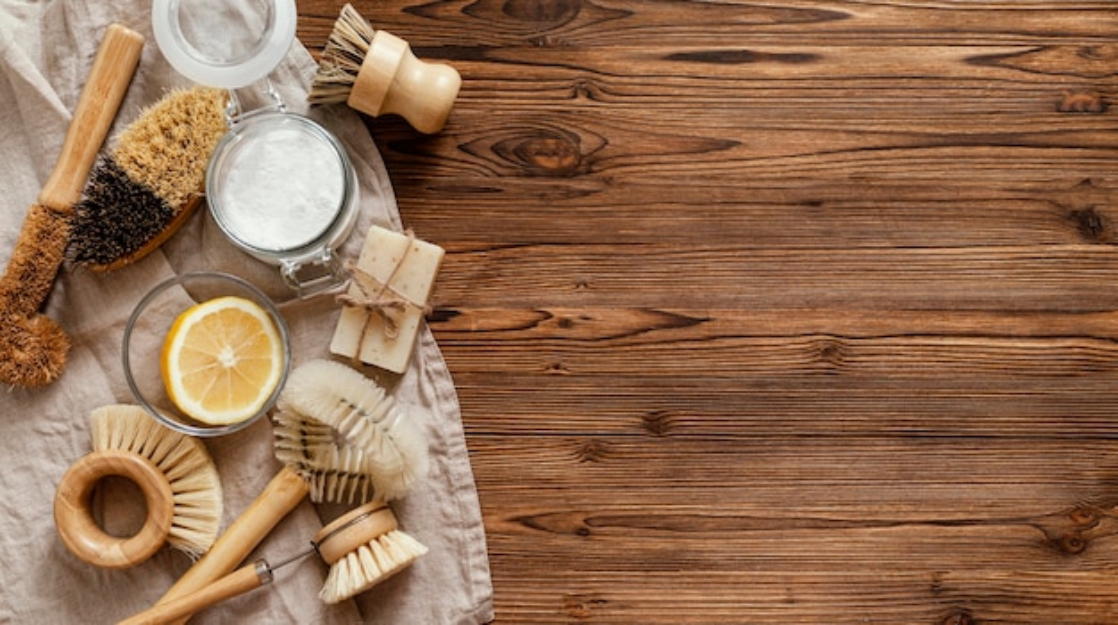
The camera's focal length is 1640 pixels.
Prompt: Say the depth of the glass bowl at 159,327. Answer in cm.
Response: 83.7

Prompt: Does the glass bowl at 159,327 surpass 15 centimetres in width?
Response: no

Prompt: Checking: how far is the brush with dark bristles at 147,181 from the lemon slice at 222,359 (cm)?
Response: 9.7

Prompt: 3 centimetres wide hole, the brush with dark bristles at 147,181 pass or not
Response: no

